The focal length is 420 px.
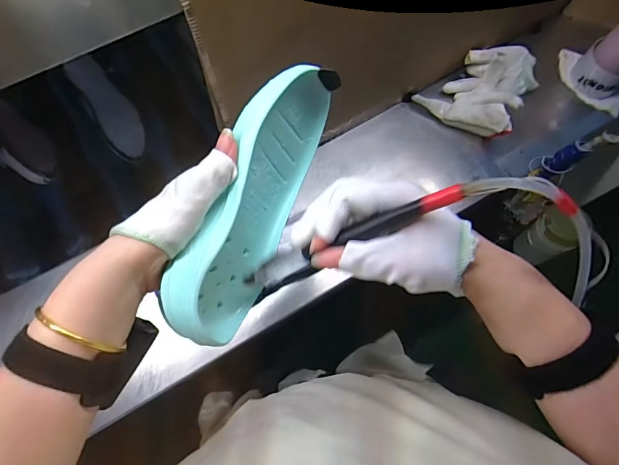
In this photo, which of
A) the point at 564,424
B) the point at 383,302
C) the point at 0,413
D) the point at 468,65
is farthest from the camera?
the point at 383,302

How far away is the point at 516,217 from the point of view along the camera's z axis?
0.701m

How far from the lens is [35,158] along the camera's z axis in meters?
0.638

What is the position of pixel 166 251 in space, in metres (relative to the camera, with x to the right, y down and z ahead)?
(-0.095, 0.012, 0.276)

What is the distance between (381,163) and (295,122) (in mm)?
358

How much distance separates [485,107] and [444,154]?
9.1cm

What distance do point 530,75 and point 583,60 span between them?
0.096 metres

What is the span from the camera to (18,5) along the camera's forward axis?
1.371 feet

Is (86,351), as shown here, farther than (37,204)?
No

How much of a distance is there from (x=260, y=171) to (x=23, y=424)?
222mm

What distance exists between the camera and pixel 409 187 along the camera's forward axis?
0.889 feet

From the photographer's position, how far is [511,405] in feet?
1.112

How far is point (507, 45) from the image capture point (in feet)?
2.323

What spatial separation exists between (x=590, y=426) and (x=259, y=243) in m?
0.266

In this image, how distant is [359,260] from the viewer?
0.274 m

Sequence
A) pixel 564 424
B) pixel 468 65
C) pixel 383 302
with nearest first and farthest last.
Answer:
pixel 564 424
pixel 468 65
pixel 383 302

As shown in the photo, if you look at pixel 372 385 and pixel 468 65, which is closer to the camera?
pixel 372 385

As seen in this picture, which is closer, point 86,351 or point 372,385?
point 86,351

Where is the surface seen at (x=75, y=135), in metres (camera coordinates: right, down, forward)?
(-0.406, -0.168, 0.719)

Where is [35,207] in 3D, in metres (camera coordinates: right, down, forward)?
(-0.464, -0.042, 0.703)

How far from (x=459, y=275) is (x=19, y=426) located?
277 millimetres

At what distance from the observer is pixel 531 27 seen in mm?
737

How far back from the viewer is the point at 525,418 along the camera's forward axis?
32.0cm
